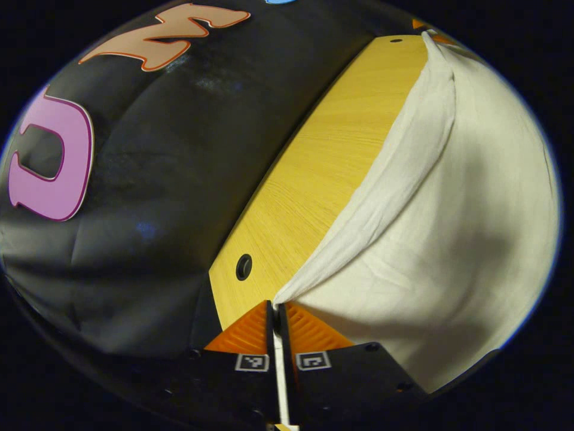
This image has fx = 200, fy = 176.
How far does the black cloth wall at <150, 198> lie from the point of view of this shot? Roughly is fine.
roughly 11 inches
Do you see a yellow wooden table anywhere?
yes
